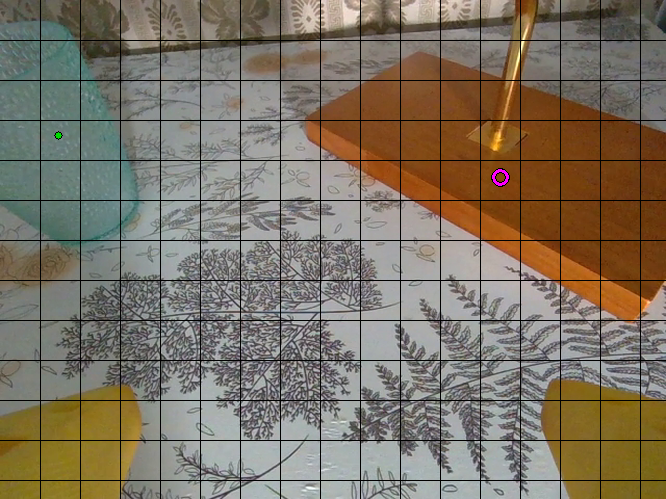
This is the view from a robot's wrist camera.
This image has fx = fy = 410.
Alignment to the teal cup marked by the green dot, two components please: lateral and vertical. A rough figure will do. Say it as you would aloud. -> left one hundred twenty-five millimetres / up forty-two millimetres
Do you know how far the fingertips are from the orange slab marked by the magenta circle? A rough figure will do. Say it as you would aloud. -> one hundred sixty-seven millimetres
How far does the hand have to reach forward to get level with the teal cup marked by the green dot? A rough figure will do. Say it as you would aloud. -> one hundred seventeen millimetres
